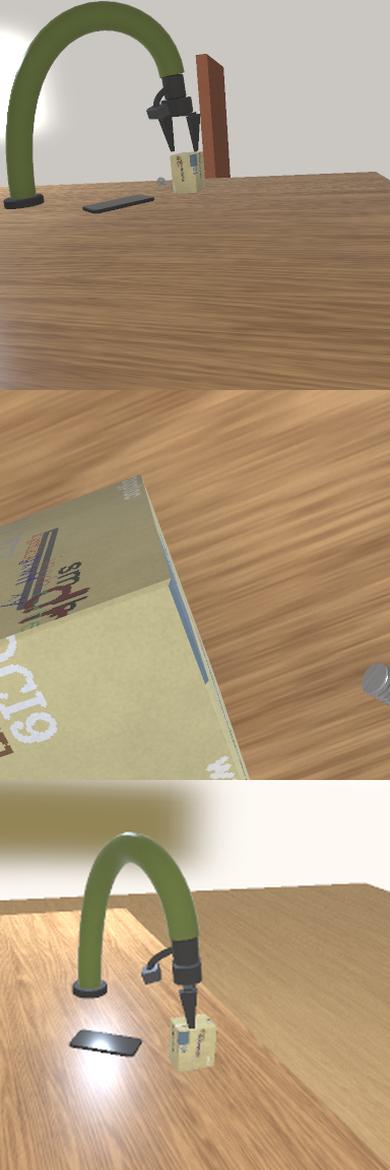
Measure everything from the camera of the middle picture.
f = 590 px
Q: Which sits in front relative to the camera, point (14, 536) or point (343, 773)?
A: point (14, 536)
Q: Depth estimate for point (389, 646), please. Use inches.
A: 8.5
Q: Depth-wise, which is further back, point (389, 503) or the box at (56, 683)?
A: point (389, 503)
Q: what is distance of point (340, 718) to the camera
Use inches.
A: 8.8
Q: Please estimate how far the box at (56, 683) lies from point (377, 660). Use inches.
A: 5.8
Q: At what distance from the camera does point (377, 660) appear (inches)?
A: 8.5
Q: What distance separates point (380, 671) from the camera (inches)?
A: 8.0
